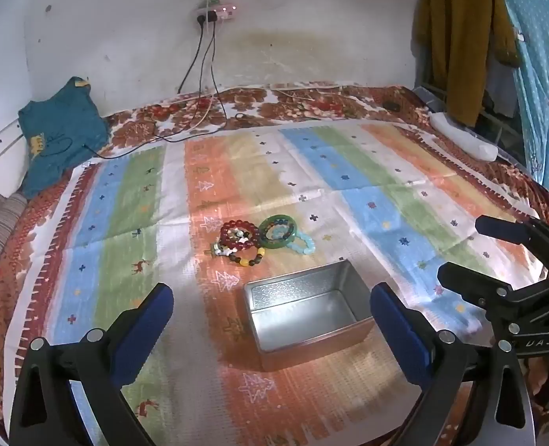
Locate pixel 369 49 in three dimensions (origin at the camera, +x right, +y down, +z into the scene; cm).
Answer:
(50.9, -91.8, 97.1)

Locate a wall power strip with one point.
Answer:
(214, 12)

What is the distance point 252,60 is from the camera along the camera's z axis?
3.004 feet

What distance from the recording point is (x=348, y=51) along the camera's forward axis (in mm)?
968

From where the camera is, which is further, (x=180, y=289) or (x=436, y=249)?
(x=436, y=249)

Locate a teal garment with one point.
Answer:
(58, 132)

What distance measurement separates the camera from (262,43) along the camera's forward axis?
2.853 feet

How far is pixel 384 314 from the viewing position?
94mm

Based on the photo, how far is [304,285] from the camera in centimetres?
30.6

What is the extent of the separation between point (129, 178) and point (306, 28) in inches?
39.43

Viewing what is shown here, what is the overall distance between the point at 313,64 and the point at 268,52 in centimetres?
23.5

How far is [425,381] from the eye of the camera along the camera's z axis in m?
0.054

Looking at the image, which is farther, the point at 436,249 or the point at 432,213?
the point at 432,213

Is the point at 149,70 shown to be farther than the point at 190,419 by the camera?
Yes

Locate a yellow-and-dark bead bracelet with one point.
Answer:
(248, 259)

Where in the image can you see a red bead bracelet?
(237, 230)

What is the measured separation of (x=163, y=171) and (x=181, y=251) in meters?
0.291

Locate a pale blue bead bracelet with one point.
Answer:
[305,246]

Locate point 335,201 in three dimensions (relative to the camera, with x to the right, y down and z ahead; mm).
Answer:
(127, -44, 492)

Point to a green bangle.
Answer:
(278, 234)

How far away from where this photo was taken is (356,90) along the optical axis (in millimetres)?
1059

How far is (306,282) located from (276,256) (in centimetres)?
9.9

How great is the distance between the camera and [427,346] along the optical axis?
6.1 centimetres
